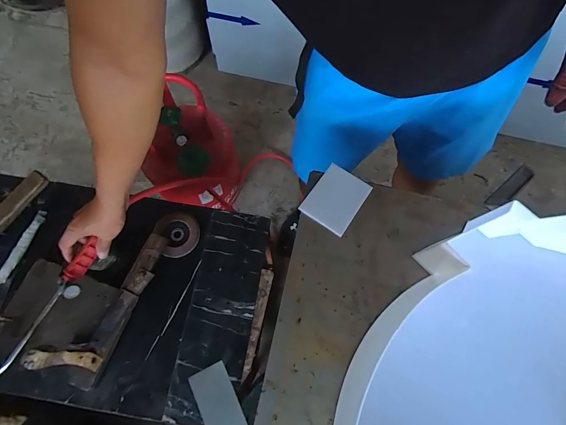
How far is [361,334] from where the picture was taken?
1.517ft

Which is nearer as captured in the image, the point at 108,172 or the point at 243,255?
the point at 108,172

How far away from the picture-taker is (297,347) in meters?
0.457

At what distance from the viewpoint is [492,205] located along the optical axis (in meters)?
0.524

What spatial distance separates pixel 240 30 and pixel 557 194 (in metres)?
1.546

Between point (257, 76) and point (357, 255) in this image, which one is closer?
point (357, 255)

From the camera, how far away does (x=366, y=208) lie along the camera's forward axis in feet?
1.701

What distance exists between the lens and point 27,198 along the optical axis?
0.664 metres

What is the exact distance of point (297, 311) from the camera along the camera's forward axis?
0.472 metres

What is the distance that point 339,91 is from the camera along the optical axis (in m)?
0.551

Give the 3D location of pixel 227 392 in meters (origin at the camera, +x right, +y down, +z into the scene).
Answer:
(-0.076, 0.245, 0.434)

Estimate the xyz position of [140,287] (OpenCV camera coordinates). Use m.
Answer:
(-0.273, 0.144, 0.611)

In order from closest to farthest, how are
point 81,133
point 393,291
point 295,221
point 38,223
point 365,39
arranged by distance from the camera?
point 365,39
point 393,291
point 38,223
point 295,221
point 81,133

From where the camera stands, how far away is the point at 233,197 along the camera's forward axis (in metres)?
1.186

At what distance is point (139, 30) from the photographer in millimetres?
291

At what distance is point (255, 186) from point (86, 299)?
834 mm

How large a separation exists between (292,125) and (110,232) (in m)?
1.039

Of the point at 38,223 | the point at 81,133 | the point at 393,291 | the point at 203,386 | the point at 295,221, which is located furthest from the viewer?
the point at 81,133

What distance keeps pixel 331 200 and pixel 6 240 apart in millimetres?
672

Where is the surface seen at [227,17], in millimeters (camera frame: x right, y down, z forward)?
(-223, -782, 1281)

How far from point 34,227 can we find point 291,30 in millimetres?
1101

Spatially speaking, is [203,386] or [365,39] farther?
[203,386]

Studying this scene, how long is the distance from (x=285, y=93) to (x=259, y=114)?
157 mm
